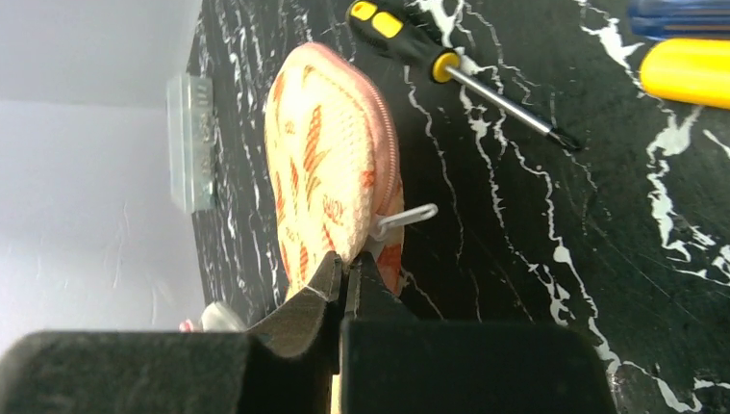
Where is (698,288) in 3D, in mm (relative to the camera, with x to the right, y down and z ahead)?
(104, 25, 126)

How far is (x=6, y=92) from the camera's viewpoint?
723 millimetres

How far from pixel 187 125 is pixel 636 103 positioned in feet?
1.953

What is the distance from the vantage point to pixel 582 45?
0.502 feet

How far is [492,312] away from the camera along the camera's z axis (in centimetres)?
19.6

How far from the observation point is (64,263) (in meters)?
0.700

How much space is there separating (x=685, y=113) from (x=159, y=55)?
2.628ft

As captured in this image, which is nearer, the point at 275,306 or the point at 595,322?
the point at 595,322

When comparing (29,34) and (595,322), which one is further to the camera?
(29,34)

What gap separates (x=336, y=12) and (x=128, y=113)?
2.328 feet

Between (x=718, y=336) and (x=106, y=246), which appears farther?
(x=106, y=246)

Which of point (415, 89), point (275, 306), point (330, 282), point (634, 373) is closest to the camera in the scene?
point (330, 282)

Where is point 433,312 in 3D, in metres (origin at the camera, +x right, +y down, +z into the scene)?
(0.038, 0.059, 0.232)

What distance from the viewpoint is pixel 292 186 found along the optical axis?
0.178 m

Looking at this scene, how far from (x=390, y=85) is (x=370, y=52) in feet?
0.108

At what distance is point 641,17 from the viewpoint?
12.2 centimetres

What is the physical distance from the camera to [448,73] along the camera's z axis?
0.202 meters

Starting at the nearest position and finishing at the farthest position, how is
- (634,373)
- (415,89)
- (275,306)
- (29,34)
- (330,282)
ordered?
(330,282), (634,373), (415,89), (275,306), (29,34)

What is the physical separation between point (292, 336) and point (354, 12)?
210 mm

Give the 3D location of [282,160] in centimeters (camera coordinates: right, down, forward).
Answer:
(-3.8, -2.1, 19.2)

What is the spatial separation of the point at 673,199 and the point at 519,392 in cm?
13.4

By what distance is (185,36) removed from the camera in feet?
2.331

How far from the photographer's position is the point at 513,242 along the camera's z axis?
184 millimetres
